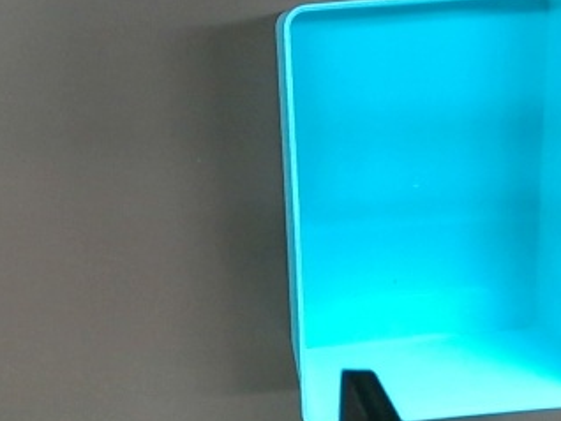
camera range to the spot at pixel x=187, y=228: 20.9 in
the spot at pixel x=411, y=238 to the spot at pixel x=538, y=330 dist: 5.3 in
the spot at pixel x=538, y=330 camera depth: 23.9 in
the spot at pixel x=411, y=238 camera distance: 22.7 in
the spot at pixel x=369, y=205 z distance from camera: 22.0 in
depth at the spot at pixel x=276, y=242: 21.7 in
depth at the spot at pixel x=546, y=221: 22.7 in
